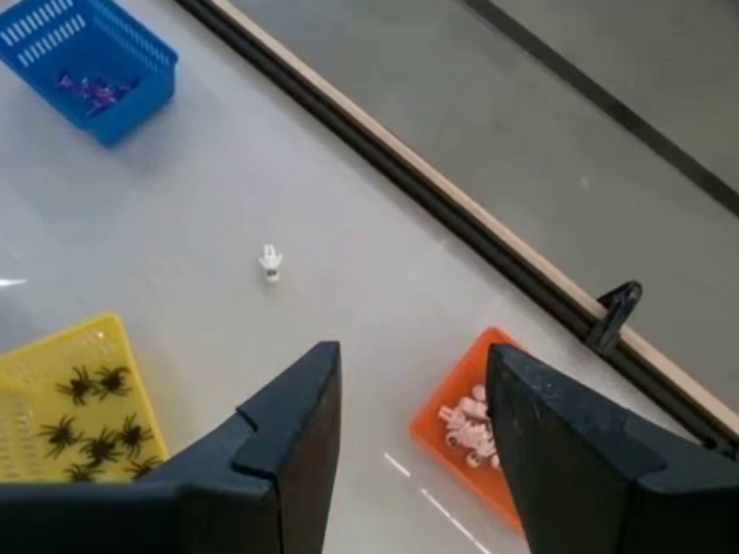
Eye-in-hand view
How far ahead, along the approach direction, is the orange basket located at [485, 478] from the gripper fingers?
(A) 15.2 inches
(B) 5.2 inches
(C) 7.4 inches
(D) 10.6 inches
(D)

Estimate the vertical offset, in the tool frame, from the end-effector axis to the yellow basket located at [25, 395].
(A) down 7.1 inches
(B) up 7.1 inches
(A)

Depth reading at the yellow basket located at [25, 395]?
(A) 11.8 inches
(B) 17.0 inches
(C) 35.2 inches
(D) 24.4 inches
(B)

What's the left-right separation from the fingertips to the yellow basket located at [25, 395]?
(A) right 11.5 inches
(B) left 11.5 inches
(B)

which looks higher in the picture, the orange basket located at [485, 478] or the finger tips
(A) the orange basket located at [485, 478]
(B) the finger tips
(B)

